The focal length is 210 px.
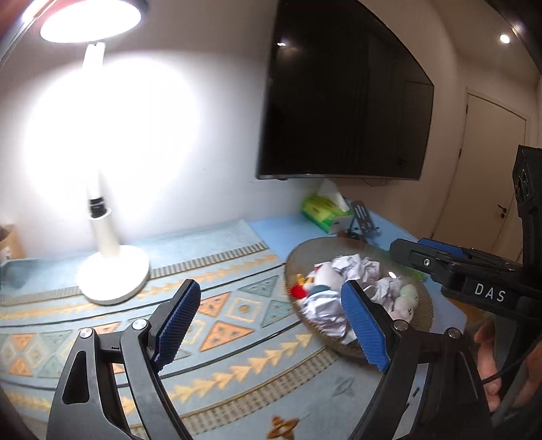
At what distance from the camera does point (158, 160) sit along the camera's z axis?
0.363 meters

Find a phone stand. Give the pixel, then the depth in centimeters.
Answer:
(361, 217), 50.3 centimeters

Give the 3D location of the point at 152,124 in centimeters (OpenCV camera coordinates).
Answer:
(-22.2, -19.5, 31.9)

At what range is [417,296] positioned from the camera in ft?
0.903

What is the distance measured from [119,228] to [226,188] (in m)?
0.269

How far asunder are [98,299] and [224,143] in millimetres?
398

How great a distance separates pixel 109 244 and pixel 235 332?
11.08 inches

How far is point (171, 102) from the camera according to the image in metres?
0.315

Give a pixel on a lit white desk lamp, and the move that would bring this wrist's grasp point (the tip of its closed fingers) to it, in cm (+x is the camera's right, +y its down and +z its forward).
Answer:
[113, 274], offset (-28.3, 5.5, 16.6)

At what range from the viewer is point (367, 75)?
38.8 cm

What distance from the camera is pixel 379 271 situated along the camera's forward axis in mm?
357

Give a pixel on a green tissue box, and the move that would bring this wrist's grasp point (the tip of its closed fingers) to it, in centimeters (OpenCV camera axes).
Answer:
[322,208], offset (15.2, -8.2, 44.2)

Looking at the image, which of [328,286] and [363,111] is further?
[363,111]

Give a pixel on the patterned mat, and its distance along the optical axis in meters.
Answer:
(220, 315), 0.294 meters

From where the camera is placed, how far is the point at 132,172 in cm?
34.2

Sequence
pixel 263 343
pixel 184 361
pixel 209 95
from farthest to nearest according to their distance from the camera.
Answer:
pixel 209 95
pixel 263 343
pixel 184 361

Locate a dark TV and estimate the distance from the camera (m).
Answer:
[342, 102], 0.396 m

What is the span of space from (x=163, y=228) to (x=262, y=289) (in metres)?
0.264

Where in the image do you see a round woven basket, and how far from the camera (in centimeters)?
[298, 257], 35.1 centimeters

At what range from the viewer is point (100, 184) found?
0.872 ft

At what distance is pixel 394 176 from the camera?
2.226 ft

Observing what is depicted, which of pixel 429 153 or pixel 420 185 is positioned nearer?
pixel 429 153

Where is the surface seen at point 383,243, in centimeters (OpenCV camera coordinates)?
(31.5, 5.0, 50.6)
